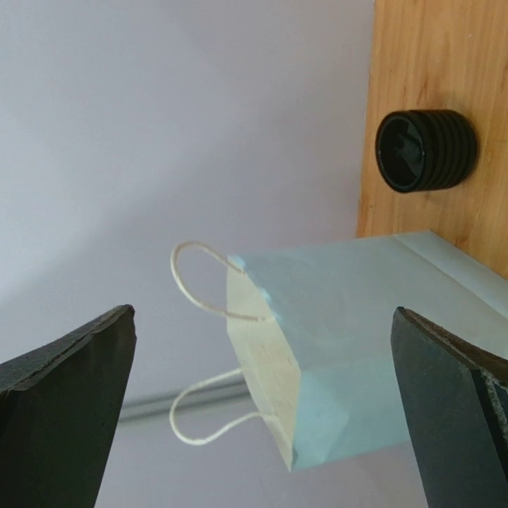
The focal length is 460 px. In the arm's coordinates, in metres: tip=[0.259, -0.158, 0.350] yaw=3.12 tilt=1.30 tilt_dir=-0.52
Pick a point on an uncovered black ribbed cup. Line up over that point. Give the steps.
Uncovered black ribbed cup: pixel (426, 145)
Where the gripper would land: right of the image
Gap right in the image ≈ -0.279 m
Gap up in the image ≈ 0.003 m
Image right, in the arm's axes = (cos(yaw), sin(yaw)) = (cos(3.12), sin(3.12)) = (-1.000, 0.022)
Image up, in the arm's axes = (-sin(yaw), cos(yaw)) = (-0.022, -1.000)
Move = gap right * image right + gap up * image up = -0.279 * (-1.000, 0.022) + 0.003 * (-0.022, -1.000) = (0.279, -0.009) m
New position = tip + move = (0.259, -0.158) + (0.279, -0.009) = (0.538, -0.167) m
Distance to move = sqrt(0.279^2 + (-0.009)^2) = 0.279 m
Lined up already (within 0.02 m)? 0.279 >= 0.02, so no
